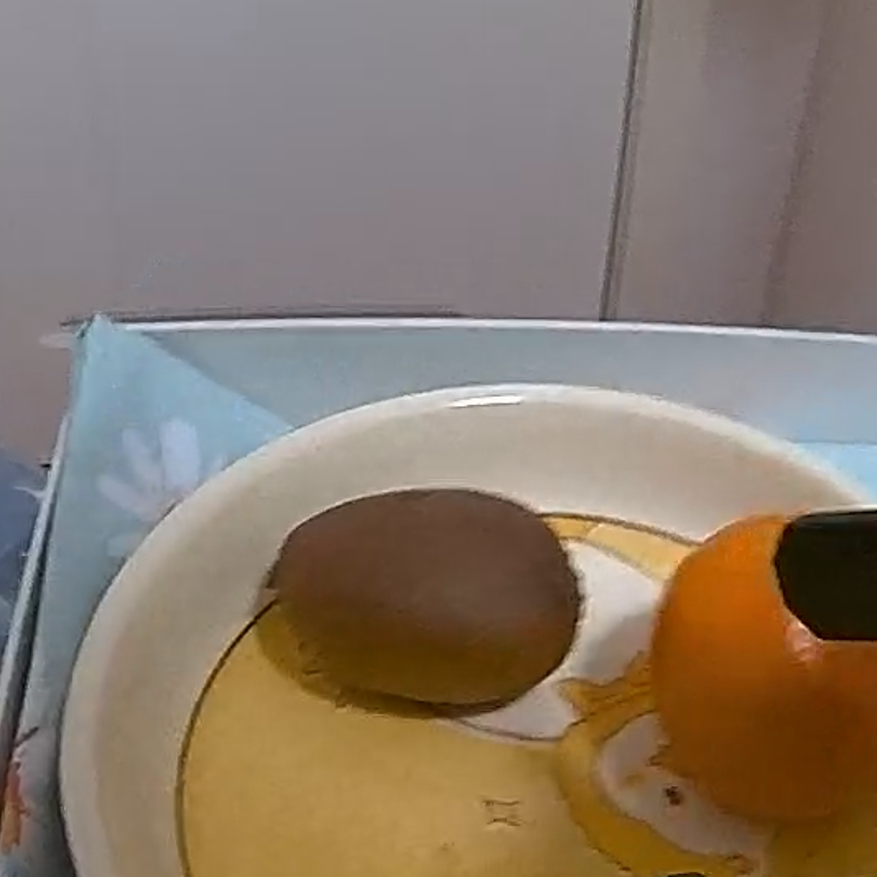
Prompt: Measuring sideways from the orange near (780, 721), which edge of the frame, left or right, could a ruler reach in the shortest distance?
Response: Right

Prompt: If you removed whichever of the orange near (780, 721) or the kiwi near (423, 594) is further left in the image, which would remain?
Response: The orange

